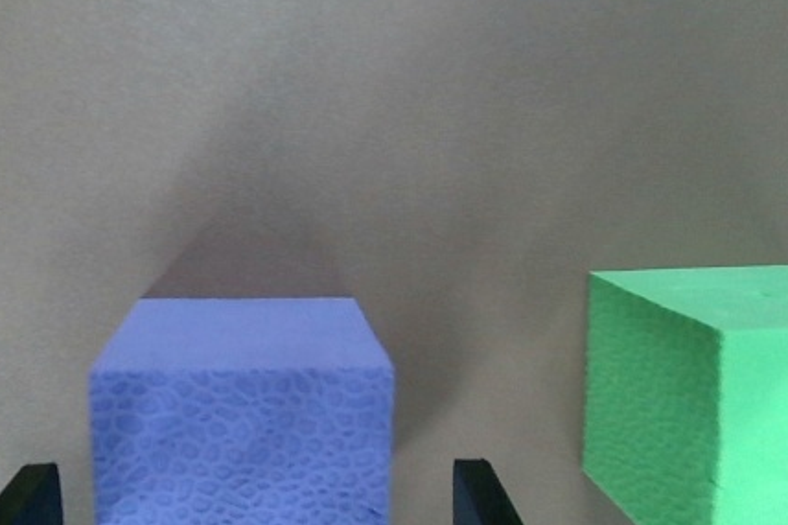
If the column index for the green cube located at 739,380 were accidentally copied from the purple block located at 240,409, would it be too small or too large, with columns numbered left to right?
too small
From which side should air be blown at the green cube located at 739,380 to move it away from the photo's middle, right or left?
left
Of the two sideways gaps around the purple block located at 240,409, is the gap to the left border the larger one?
no
